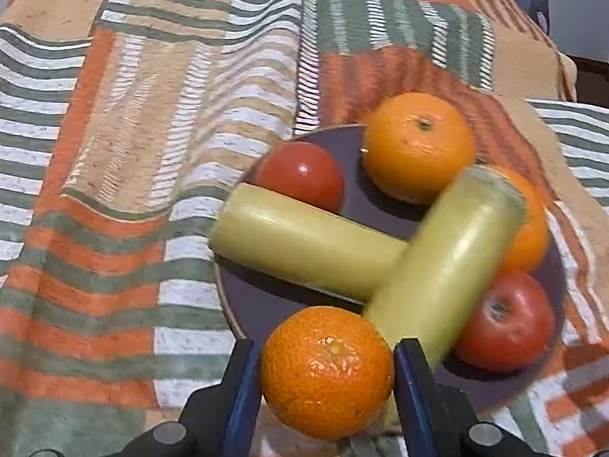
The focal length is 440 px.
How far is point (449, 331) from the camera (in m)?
0.159
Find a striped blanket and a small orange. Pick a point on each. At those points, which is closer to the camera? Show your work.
Striped blanket: at (11, 290), depth ≈ 16.8 cm
Small orange: at (327, 364), depth ≈ 10.3 cm
Depths: 10.3 < 16.8
Answer: small orange
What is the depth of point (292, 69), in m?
0.315
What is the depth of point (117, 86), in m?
0.292
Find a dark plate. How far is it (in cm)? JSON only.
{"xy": [256, 299], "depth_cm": 19.8}
